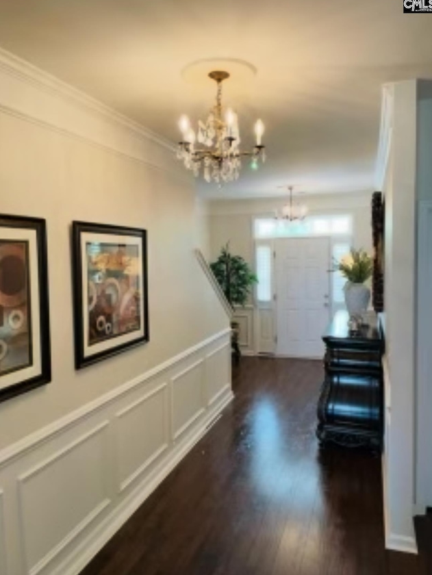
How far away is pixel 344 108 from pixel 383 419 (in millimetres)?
2392

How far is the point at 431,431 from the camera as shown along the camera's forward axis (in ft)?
9.75

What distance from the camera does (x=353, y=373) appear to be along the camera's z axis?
3.89 meters

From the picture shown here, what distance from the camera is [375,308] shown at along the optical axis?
14.9ft

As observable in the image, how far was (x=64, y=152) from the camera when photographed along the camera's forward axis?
8.18ft

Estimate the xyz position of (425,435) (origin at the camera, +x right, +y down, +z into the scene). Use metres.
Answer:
(1.36, 0.96, 2.97)

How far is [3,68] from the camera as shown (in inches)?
81.5

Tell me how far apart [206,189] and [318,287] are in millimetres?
2381

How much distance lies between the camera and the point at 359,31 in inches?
73.1

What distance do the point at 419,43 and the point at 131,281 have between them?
6.93 ft

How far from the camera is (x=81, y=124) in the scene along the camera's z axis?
8.66 ft

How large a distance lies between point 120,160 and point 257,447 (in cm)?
268

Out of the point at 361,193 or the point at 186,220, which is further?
the point at 361,193

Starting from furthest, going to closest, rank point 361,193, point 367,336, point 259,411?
point 361,193 → point 259,411 → point 367,336

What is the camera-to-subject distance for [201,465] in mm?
3741

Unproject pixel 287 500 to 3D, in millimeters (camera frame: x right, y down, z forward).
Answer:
(501, 1481, 3181)

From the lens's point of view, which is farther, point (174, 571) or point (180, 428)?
point (180, 428)

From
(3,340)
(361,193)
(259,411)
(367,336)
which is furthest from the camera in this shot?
(361,193)

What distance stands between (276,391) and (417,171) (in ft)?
11.9

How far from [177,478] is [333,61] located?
3024mm

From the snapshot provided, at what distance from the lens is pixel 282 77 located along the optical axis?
237 cm

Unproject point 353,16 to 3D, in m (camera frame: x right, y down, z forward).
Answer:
(0.52, -1.03, 1.73)

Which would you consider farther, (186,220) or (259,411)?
(259,411)
